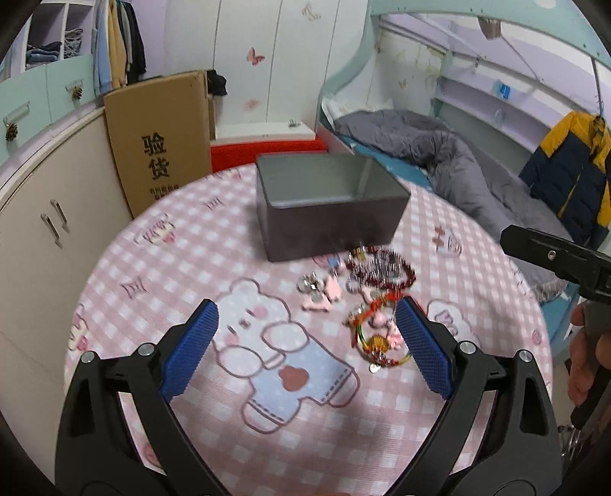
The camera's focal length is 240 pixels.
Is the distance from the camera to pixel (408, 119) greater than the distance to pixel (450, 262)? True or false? True
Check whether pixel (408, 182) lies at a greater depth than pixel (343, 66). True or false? False
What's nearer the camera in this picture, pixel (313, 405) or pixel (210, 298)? Pixel (313, 405)
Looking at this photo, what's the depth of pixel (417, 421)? 4.7 inches
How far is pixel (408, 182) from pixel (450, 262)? 6.9 inches
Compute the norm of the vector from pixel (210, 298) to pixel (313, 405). 4.7 inches
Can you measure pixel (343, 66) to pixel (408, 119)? 24.3 inches
